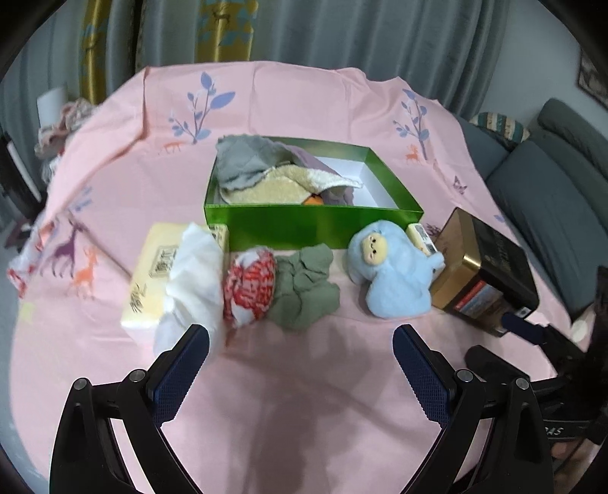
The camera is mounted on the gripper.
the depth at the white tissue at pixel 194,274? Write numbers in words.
seven inches
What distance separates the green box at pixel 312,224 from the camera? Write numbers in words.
ten inches
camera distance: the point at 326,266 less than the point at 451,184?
yes
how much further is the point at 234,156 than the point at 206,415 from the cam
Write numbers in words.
five inches
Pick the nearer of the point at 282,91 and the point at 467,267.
the point at 467,267
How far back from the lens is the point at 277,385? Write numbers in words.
seven inches
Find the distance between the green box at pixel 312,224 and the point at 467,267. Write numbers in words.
seven inches
